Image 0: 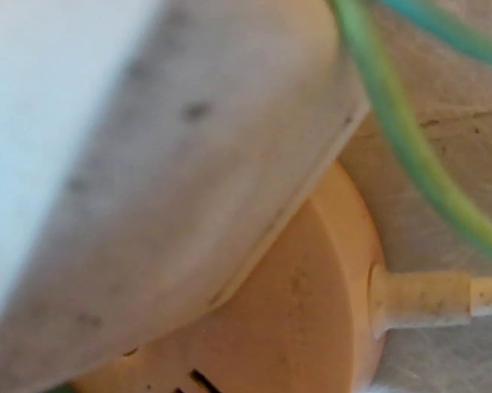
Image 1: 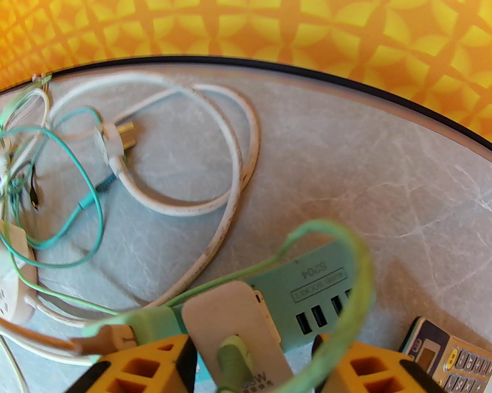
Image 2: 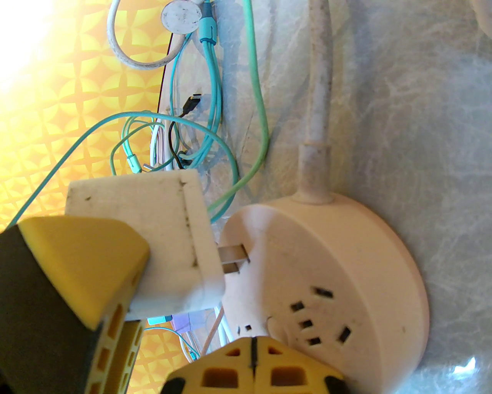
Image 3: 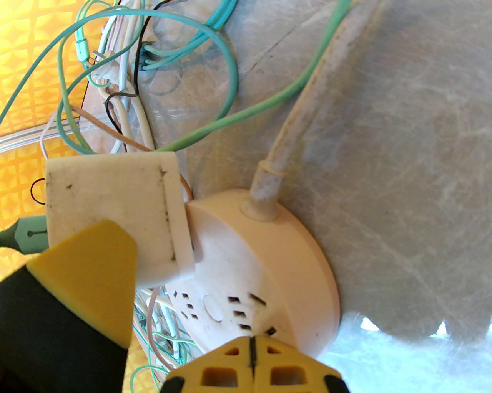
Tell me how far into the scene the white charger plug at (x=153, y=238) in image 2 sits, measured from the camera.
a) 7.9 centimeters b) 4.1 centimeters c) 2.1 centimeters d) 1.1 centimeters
a
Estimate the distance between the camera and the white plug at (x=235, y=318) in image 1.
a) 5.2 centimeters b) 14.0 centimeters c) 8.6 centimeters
c
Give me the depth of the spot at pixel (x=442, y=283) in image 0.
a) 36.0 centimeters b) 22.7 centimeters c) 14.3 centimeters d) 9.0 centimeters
d
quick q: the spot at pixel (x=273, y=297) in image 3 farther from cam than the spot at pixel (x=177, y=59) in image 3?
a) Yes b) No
b
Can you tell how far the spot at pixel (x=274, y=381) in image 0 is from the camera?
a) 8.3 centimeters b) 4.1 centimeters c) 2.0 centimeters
a
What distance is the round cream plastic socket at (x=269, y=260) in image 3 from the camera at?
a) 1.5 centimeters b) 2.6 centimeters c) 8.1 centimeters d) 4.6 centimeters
c
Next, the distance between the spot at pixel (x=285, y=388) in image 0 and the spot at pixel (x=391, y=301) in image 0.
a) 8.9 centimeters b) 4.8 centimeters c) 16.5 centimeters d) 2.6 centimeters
d
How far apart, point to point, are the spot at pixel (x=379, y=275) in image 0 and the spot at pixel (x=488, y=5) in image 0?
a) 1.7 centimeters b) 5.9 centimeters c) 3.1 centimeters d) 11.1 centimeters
b
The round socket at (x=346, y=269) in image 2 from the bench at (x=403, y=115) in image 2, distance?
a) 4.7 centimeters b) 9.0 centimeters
a
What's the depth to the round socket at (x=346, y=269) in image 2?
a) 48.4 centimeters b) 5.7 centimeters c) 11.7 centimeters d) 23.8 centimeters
b
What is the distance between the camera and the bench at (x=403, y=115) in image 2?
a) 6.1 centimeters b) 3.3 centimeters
a
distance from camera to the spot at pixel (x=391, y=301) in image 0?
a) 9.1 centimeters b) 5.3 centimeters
a
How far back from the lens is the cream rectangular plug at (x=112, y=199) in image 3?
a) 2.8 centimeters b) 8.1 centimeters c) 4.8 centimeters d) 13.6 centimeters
b
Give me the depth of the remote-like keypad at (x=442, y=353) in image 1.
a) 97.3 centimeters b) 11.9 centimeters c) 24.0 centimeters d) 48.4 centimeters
b
